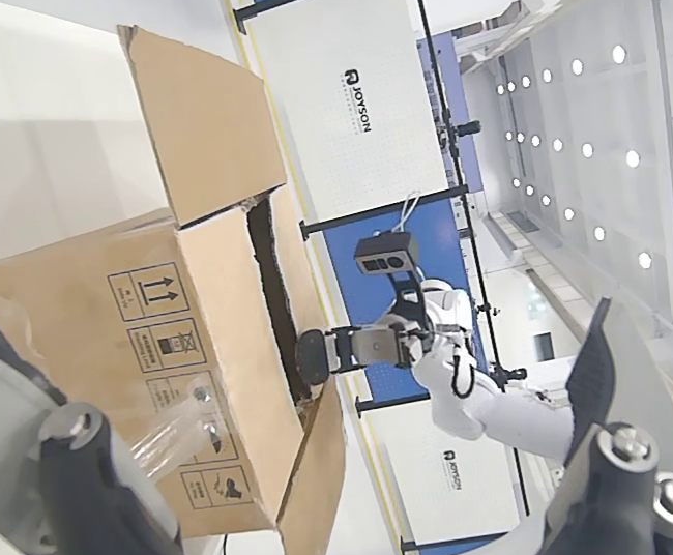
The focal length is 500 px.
**Question:** Do you have the box in sight? True or false?
**Answer:** True

**Question:** the depth at the point at (x=454, y=512)?
**Answer:** That's 3.918 m.

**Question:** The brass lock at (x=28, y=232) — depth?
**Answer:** I don't see the brass lock anywhere in the frame.

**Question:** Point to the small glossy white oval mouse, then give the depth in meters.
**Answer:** The camera can't see the small glossy white oval mouse from here.

**Question:** If I'm looking through this camera, how far away is the point at (x=566, y=110)?
**Answer:** It's 7.052 m away.

